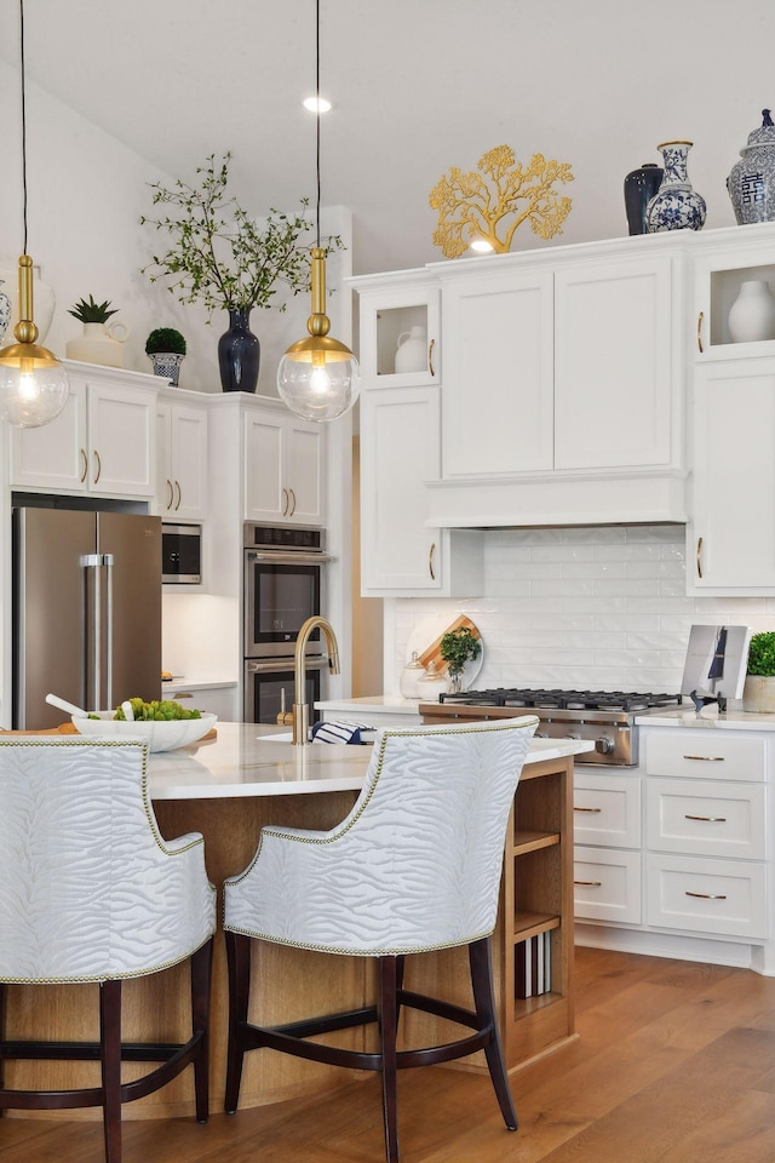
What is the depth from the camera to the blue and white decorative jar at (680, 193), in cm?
492.2
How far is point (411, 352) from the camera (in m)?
5.551
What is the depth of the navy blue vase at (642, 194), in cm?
503.5
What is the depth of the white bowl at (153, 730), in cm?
334.2
